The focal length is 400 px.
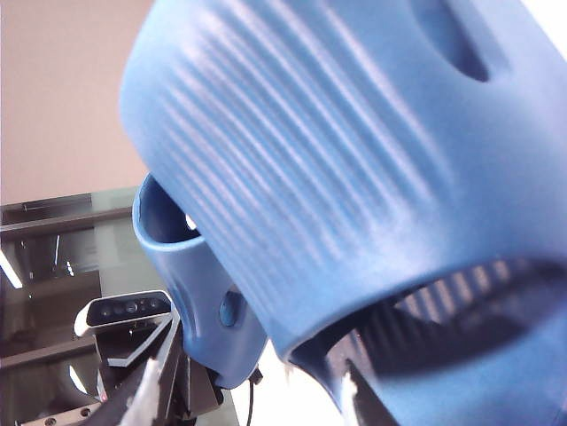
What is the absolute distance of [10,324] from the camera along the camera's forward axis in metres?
3.062

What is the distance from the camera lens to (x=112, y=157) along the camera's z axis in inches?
27.79

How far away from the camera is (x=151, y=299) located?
0.348 m

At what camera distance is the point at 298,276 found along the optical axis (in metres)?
0.106

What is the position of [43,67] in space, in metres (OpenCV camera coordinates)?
(-0.333, -0.197, 0.550)

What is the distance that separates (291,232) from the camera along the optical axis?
10.3cm

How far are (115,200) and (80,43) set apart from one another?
3.085 m

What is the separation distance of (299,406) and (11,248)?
3.703 meters

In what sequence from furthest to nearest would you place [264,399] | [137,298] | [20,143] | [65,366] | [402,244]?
[65,366] > [20,143] > [264,399] > [137,298] > [402,244]

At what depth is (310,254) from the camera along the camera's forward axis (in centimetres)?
10.2

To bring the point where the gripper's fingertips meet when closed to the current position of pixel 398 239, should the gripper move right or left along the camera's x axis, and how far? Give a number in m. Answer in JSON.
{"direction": "right", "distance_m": 0.034}

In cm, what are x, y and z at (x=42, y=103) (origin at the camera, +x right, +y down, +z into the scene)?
(-35.7, -15.7, 58.8)

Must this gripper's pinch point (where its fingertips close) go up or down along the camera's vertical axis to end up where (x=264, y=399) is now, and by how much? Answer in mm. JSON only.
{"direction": "down", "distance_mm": 184}

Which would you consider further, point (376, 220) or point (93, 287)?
point (93, 287)

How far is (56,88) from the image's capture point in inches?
22.78

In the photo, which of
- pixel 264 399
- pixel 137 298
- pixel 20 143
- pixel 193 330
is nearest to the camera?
pixel 193 330

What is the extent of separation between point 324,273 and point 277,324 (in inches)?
1.03

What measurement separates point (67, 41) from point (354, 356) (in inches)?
22.83

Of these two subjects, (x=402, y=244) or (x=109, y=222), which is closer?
(x=402, y=244)

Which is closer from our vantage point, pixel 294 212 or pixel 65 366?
pixel 294 212

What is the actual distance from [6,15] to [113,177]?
1.016ft

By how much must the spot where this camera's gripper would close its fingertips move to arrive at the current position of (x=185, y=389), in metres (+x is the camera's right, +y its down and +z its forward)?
(-0.060, 0.081, 0.175)

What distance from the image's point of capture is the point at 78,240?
3330 millimetres

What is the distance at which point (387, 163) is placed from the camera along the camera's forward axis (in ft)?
0.289

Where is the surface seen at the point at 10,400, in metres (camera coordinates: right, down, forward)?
(-1.997, 1.354, 2.871)

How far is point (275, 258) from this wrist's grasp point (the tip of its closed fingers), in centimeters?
2.8

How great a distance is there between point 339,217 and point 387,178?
0.048ft
